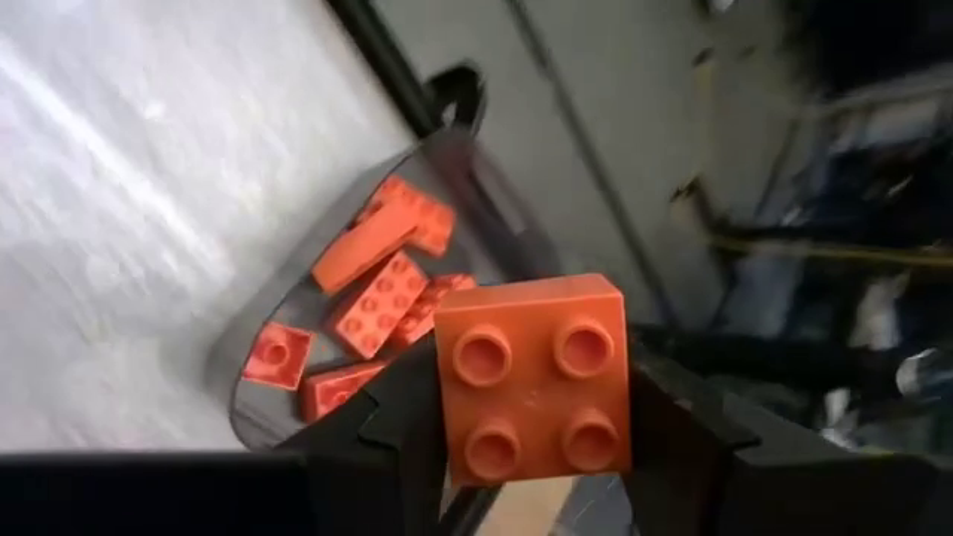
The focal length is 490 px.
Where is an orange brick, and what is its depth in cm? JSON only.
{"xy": [530, 335], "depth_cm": 8.1}
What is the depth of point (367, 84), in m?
0.327
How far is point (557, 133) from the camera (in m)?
1.734
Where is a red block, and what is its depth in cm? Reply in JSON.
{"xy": [329, 387], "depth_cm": 28.3}
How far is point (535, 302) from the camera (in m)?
0.081
